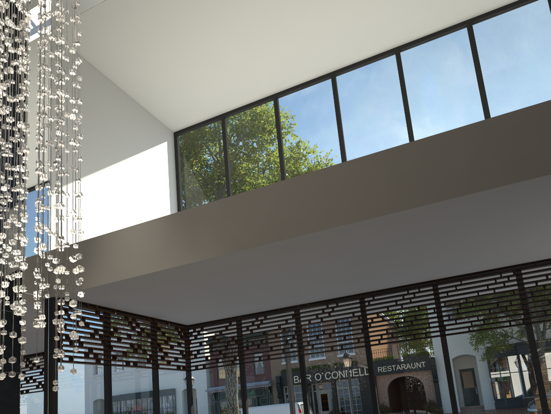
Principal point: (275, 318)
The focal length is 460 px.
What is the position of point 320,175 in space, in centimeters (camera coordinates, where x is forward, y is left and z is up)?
(361, -35, 111)

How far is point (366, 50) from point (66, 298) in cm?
504

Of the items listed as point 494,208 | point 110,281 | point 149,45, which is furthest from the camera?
point 149,45

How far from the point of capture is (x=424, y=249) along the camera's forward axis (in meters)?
4.21

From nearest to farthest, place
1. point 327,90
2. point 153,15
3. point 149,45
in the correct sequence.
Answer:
point 153,15
point 149,45
point 327,90

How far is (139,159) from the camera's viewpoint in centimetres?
643

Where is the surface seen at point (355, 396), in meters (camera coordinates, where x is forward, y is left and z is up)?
(5.59, -0.96, -0.94)

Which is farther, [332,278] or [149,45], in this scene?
[149,45]

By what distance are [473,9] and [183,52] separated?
139 inches

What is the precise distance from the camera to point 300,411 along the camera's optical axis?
5853 mm

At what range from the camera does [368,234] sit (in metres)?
3.72

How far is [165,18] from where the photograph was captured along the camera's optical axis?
525 centimetres

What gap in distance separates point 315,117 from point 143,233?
3.37m

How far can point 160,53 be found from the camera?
18.9 feet

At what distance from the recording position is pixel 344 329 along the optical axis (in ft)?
18.9

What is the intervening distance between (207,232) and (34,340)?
2027mm

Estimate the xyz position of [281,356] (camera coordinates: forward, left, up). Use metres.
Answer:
(6.07, -0.07, -0.50)

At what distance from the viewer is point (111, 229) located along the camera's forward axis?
5670 mm

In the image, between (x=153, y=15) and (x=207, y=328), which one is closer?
(x=153, y=15)

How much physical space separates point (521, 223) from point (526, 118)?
3.16ft

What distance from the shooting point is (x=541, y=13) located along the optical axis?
5342mm

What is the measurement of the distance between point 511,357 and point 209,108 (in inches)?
209

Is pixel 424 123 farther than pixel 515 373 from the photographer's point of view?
Yes
